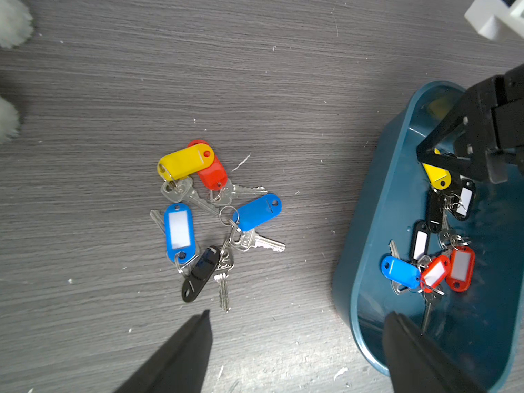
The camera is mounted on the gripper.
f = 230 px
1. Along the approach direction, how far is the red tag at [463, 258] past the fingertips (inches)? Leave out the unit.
5.5
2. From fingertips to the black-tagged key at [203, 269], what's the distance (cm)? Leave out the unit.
12.4
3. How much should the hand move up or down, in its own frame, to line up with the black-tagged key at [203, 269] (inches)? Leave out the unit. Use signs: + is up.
-1.9
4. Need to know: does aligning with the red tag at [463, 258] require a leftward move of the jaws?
No.
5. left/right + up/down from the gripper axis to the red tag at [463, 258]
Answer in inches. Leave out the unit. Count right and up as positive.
7.5, -3.3
